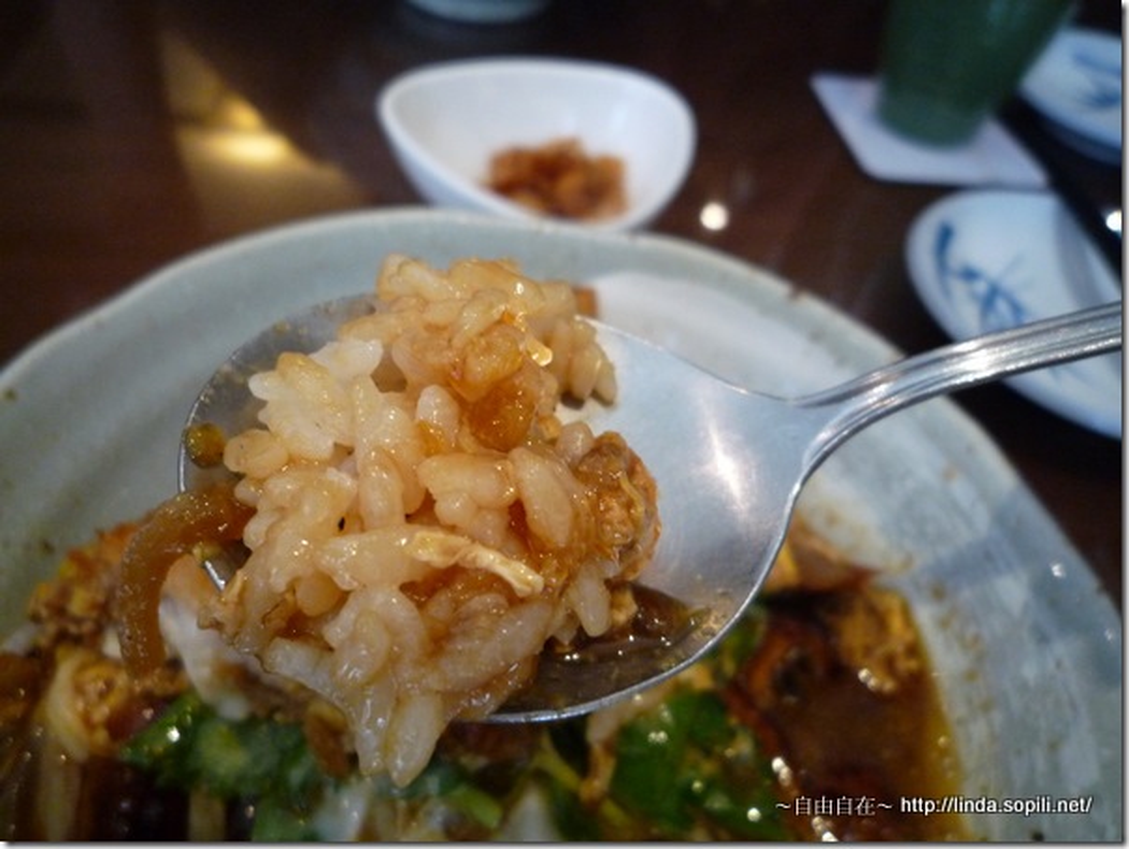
Input: What's the distance from my viewpoint to the glazed rice clump at pixel (432, 503)? Use inches. Roughly is fine. Use a full sentence.
Output: From the viewpoint of this photo, the glazed rice clump at pixel (432, 503) is 4 in away.
Input: For a 1 in opening, is the glazed rice clump at pixel (432, 503) narrow enough? (Y/N)
Output: N.
Input: From where this photo was taken, how far away is the metal spoon at pixel (703, 470)? Use inches. Roughly is fine. Use a full sentence.
Output: In this image, the depth of the metal spoon at pixel (703, 470) is roughly 5 in.
